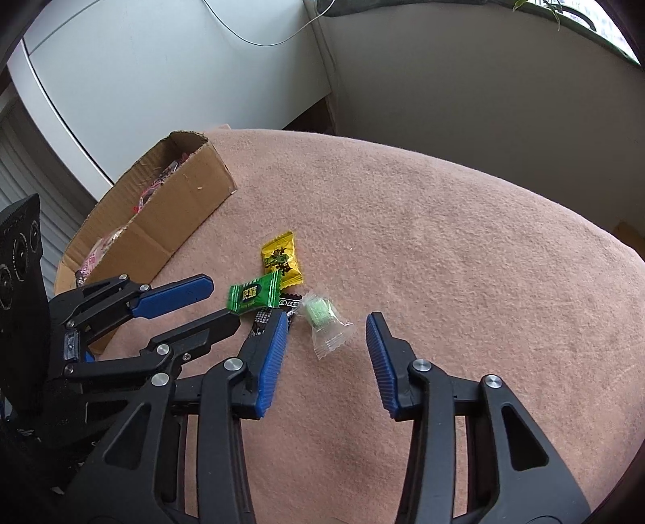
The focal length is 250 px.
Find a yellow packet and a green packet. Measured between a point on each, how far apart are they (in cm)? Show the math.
Yellow packet: pixel (281, 260), depth ≈ 16.7 cm
Green packet: pixel (253, 297), depth ≈ 15.5 cm
Offset in the image plane ≈ 2.9 cm
Depth offset = 16.7 - 15.5 = 1.2 cm
Total distance = √(offset in the image plane² + depth offset²) = √(2.9² + 1.2²) = 3.1 cm
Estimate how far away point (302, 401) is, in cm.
12.2
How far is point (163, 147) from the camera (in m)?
0.28
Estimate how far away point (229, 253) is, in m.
0.20
